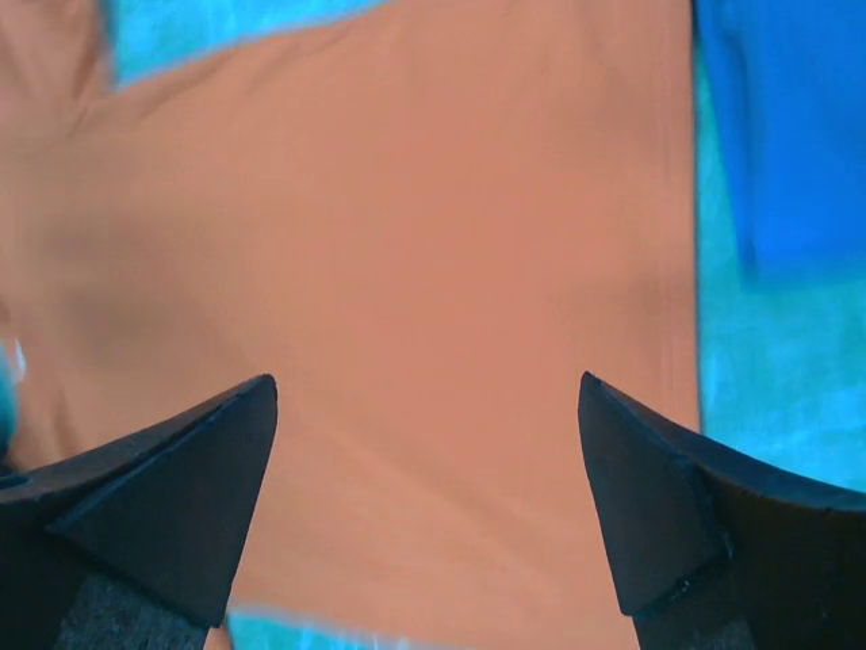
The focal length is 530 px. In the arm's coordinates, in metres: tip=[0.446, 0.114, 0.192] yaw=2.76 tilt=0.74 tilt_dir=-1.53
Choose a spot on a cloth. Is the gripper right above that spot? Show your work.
Cloth: at (413, 209)
Going straight down, the gripper lands at: (548, 291)
Error right in the picture: about -0.086 m
Error up in the picture: about 0.048 m
Picture right, in the arm's axes = (cos(yaw), sin(yaw)) = (cos(2.76), sin(2.76)) = (-0.928, 0.372)
Picture up, in the arm's axes = (-sin(yaw), cos(yaw)) = (-0.372, -0.928)
Move = error right * picture right + error up * picture up = -0.086 * (-0.928, 0.372) + 0.048 * (-0.372, -0.928) = (0.062, -0.077) m
Goal = tip + move = (0.446, 0.114) + (0.062, -0.077) = (0.508, 0.037) m
Distance to move = sqrt(0.062^2 + (-0.077)^2) = 0.099 m
Lined up (within 0.02 m)? 0.099 >= 0.02, so no
